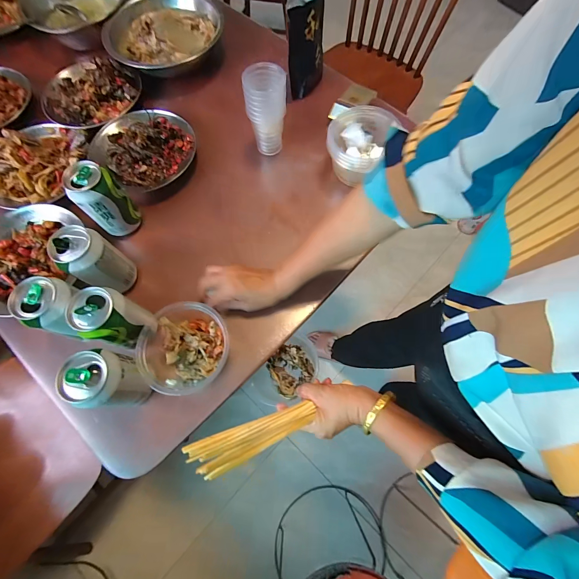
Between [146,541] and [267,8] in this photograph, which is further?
[267,8]

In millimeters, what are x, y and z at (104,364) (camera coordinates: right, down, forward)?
(-207, 84, 330)

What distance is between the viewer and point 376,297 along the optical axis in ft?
4.016

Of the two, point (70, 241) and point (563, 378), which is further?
point (70, 241)

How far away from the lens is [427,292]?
121.8 centimetres

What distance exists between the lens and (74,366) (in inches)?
12.60

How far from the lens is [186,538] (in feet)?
3.135

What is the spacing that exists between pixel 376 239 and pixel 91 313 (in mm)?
348

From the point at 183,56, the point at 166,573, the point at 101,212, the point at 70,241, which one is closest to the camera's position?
the point at 70,241

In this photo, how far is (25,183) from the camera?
507 mm

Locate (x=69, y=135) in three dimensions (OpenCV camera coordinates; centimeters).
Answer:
(-42.1, -29.5, 56.3)

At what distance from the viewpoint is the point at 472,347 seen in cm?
25.9

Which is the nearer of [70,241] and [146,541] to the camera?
[70,241]

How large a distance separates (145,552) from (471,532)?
1109mm

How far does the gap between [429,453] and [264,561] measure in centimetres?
96.7

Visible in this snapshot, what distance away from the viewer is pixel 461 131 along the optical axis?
22.4cm

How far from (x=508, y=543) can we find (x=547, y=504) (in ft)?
0.153

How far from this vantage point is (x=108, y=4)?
2.322 feet

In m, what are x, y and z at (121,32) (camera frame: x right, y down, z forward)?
(-0.351, -0.537, 0.614)

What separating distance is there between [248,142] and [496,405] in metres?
0.558

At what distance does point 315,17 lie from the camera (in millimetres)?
507

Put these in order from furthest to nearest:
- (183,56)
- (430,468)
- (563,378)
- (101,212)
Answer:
(183,56) → (101,212) → (430,468) → (563,378)

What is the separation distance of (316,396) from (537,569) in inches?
9.39
